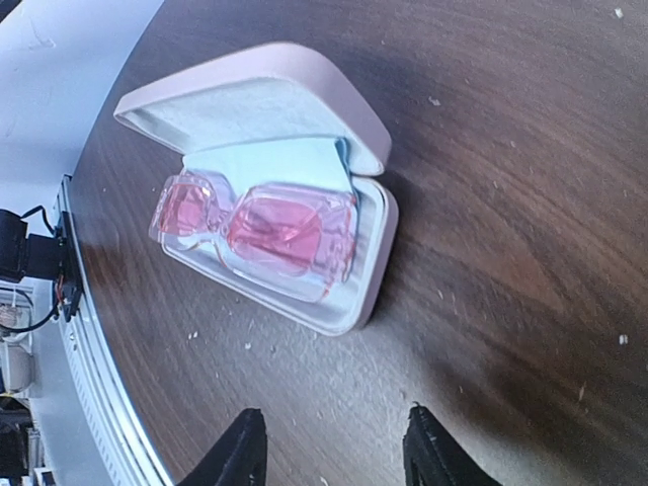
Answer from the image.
pixel (429, 362) depth from viewpoint:
0.13 m
depth reading for pixel (249, 157):
0.17 m
camera-to-pixel (500, 435) distance:
0.11 m
depth of pixel (206, 50):
0.28 m
dist pixel (381, 208) to pixel (542, 209):
0.07 m
3D dist pixel (500, 435) to pixel (399, 309):
0.07 m
pixel (381, 208) observed depth:
0.14 m
pixel (542, 209) depth estimate:
0.12 m
